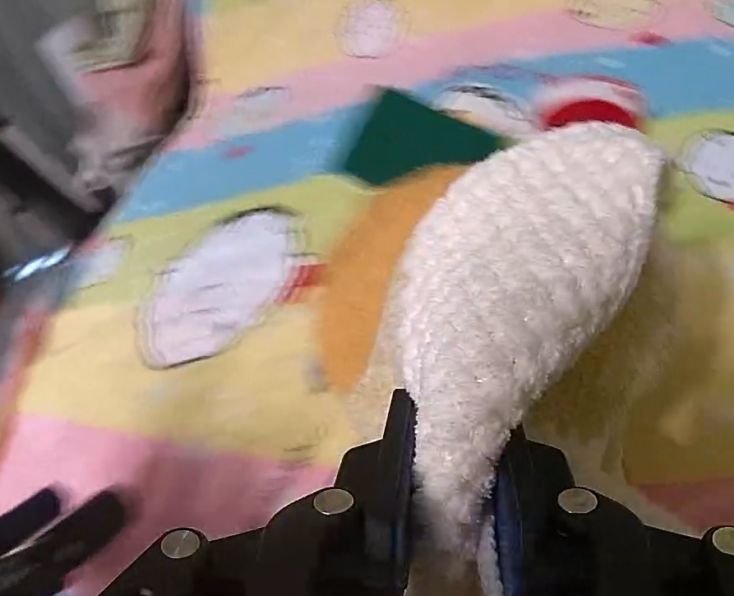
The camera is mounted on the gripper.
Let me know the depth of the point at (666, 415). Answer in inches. 7.1 in
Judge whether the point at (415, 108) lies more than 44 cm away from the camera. no
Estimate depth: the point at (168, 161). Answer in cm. 59.0 cm
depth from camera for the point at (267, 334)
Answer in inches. 12.7 in
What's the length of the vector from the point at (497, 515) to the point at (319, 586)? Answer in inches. 1.4 in
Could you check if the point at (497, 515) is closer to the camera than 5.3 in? yes
